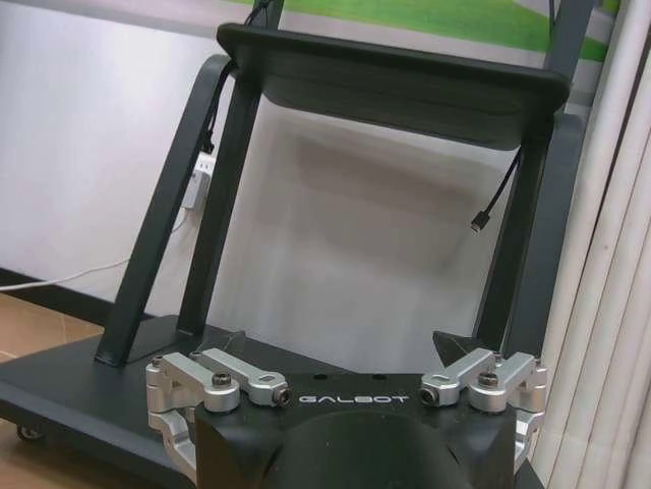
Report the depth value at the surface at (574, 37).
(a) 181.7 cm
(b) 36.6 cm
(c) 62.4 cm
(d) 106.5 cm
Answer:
c
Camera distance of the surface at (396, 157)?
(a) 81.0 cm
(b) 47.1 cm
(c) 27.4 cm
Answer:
a
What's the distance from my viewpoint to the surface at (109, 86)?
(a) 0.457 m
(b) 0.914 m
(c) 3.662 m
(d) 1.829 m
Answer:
b
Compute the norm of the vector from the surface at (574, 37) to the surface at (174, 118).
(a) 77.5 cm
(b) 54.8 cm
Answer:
a
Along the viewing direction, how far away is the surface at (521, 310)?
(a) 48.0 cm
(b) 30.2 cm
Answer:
a
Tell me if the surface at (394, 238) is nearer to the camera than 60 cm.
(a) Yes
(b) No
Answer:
b
